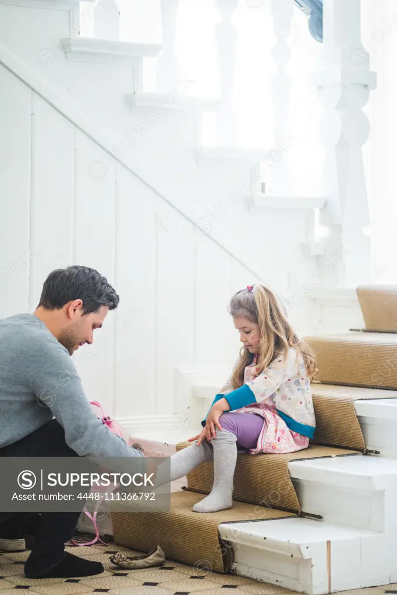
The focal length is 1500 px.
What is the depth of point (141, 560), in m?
4.07
